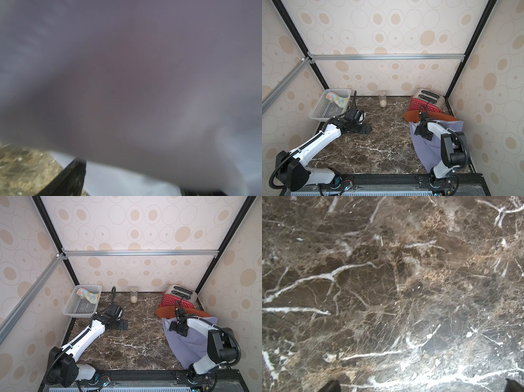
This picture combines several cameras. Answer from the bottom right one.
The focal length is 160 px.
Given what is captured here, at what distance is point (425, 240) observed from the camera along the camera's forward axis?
0.24 metres

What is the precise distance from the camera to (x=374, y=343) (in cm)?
23.9

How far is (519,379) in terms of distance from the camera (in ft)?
0.78

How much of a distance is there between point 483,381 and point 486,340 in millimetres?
61

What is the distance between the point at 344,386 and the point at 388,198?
0.25 metres

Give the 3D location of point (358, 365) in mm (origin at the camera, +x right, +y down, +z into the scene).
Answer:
(-45, 93, 239)

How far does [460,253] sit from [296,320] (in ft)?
0.80

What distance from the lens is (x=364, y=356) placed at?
239 mm

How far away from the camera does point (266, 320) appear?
9.44 inches

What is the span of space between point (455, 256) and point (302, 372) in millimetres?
260

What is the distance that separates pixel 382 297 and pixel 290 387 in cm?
16.1

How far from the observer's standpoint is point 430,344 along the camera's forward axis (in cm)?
23.8

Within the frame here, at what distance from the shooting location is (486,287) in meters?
0.24

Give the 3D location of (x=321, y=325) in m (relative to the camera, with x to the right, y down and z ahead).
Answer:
(-0.092, 0.040, 0.239)

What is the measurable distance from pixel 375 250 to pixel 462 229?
135mm

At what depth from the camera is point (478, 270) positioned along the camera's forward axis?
237 mm

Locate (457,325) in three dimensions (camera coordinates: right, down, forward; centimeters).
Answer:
(9.9, 4.5, 23.7)

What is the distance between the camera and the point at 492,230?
237 mm
